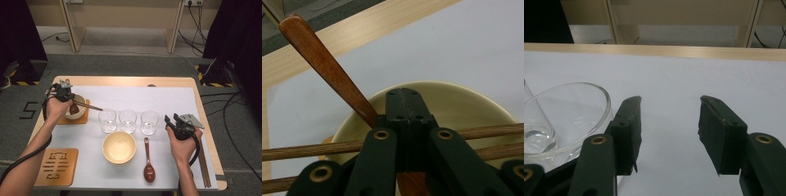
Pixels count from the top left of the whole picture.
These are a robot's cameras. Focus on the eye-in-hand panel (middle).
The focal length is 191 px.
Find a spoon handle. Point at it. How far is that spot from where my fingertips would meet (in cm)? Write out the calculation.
Where the fingertips would meet: at (401, 103), depth ≈ 11.4 cm
Spoon handle: at (327, 68), depth ≈ 12.5 cm
Ahead = object depth - fingertip depth = 12.5 - 11.4 = 1.1 cm
Right of the fingertips ≈ -4.8 cm
Down from the fingertips ≈ -2.2 cm
Total distance = sqrt(ahead^2 + right^2 + down^2) = sqrt(1.1^2 + (-4.8)^2 + (-2.2)^2) = 5.4 cm
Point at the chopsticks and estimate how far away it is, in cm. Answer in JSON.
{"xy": [507, 129], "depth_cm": 8.4}
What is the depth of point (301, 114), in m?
0.22
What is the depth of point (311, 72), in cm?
25.1
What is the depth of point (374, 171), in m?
0.05
